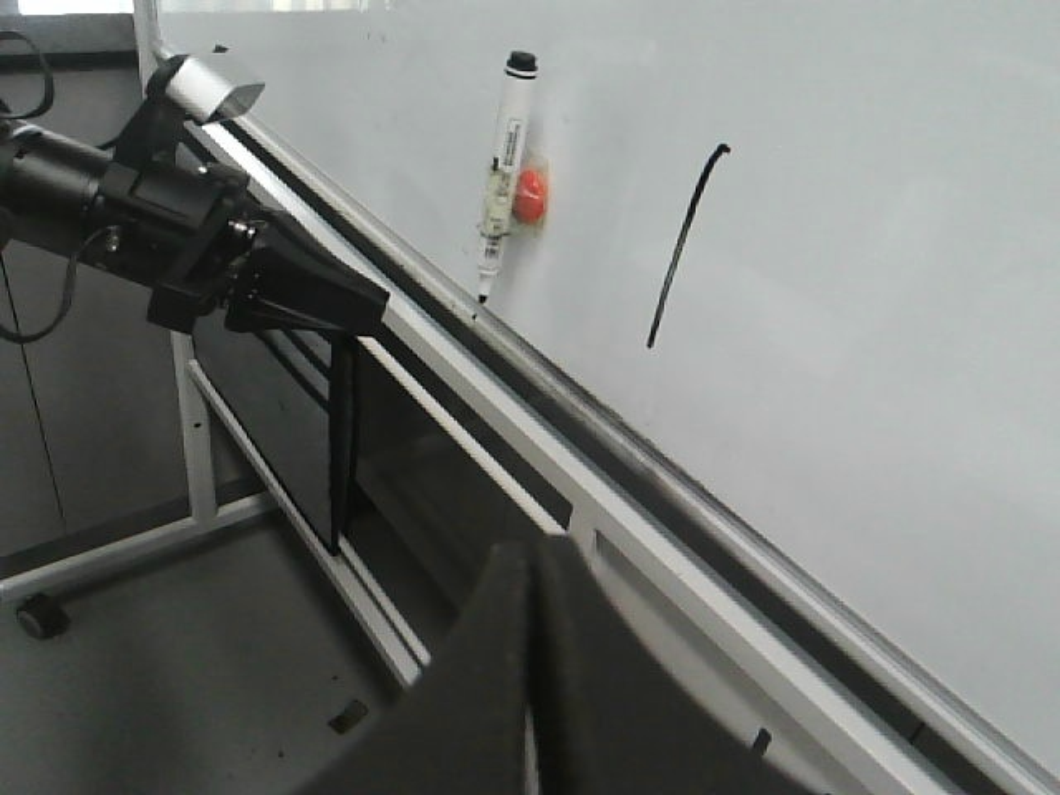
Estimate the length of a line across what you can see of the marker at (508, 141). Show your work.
True size ≈ 13.3 cm
Endpoints: (482, 302), (524, 52)
Size in pixels = √((524 - 482)² + (302 - 52)²) = 254 px
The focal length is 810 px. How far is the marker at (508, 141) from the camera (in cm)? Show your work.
Distance from the camera = focal length · true size / size in pixels = 810 · 13.3 / 254 = 42.4 cm
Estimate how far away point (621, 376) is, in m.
0.405
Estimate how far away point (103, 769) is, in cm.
105.1
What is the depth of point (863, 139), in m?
0.276
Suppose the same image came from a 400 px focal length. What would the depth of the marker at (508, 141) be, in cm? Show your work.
Distance from the camera = focal length · true size / size in pixels = 400 · 13.3 / 254 = 20.9 cm
